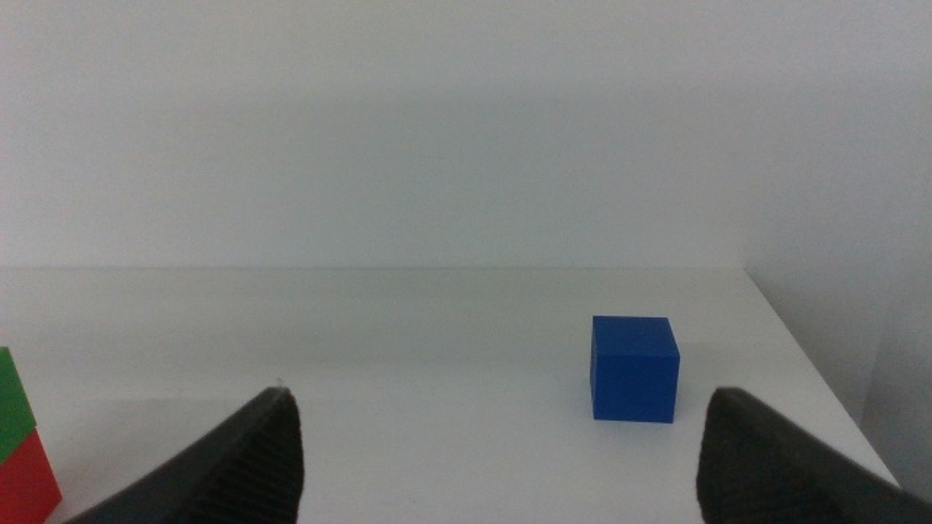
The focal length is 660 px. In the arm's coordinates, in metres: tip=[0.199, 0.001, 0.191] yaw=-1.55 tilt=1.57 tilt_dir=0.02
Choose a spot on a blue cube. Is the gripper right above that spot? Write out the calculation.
Blue cube: pixel (635, 354)
Where the gripper would land: below the image
Gap right in the image ≈ 0.095 m
Gap up in the image ≈ 0.265 m
Image right, in the arm's axes = (cos(yaw), sin(yaw)) = (cos(-1.55), sin(-1.55)) = (0.021, -1.000)
Image up, in the arm's axes = (-sin(yaw), cos(yaw)) = (1.000, 0.021)
Move = gap right × image right + gap up × image up = 0.095 × (0.021, -1.000) + 0.265 × (1.000, 0.021) = (0.267, -0.089) m
Goal = tip + move = (0.199, 0.001) + (0.267, -0.089) = (0.466, -0.088) m
Distance to move = √(0.267² + (-0.089)²) = 0.281 m
Lined up (within 0.02 m)? 0.281 ≥ 0.02, so no
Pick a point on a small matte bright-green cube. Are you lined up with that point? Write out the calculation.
Small matte bright-green cube: pixel (21, 424)
Where the gripper would land: below the image
Gap right in the image ≈ -0.242 m
Gap up in the image ≈ 0.189 m
Image right, in the arm's axes = (cos(yaw), sin(yaw)) = (cos(-1.55), sin(-1.55)) = (0.021, -1.000)
Image up, in the arm's axes = (-sin(yaw), cos(yaw)) = (1.000, 0.021)
Move = gap right × image right + gap up × image up = -0.242 × (0.021, -1.000) + 0.189 × (1.000, 0.021) = (0.184, 0.246) m
Goal = tip + move = (0.199, 0.001) + (0.184, 0.246) = (0.383, 0.247) m
Distance to move = √(0.184² + 0.246²) = 0.307 m
Lined up (within 0.02 m)? 0.307 ≥ 0.02, so no
